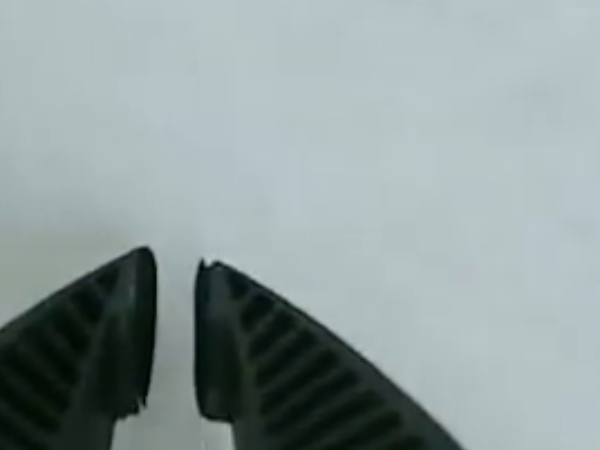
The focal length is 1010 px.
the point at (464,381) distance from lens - 5 in.
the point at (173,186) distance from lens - 5 in.
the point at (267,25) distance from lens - 5 in.
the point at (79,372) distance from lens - 4 in.
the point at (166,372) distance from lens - 6 in.
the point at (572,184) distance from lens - 5 in.
